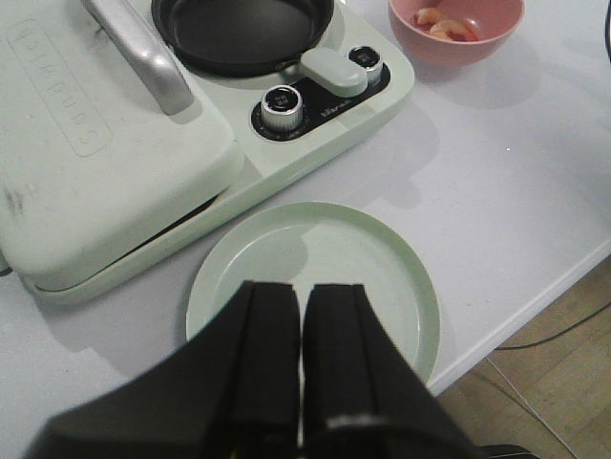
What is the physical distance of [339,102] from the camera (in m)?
0.394

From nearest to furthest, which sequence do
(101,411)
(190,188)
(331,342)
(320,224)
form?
(101,411) < (331,342) < (190,188) < (320,224)

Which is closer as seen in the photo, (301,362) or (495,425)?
(301,362)

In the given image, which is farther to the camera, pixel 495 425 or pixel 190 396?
pixel 495 425

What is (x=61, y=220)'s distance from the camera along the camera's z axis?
0.293m

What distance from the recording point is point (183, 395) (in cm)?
6.9

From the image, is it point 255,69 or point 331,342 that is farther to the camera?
point 255,69

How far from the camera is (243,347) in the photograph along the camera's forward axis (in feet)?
0.288

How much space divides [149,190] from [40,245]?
0.071 metres

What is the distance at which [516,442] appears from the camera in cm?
103.0

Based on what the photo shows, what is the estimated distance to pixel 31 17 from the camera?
0.370 metres

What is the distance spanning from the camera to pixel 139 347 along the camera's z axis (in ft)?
1.146

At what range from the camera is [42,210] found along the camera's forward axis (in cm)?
29.6

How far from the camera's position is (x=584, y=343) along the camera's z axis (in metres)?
1.139

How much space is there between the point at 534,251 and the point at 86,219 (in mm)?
343

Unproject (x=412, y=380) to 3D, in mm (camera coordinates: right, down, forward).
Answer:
(18, 29, 81)

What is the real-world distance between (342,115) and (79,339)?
267 mm

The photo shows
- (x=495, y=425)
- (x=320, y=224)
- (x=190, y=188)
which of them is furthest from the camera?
(x=495, y=425)

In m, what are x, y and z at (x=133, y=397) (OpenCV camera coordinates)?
(-0.025, 0.027, 0.068)

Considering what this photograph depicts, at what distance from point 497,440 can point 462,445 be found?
3.760ft

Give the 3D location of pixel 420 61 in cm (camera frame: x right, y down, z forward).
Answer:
(12.3, -15.8, 50.8)

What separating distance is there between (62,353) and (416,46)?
15.96 inches

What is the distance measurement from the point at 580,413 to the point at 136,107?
1.165 m
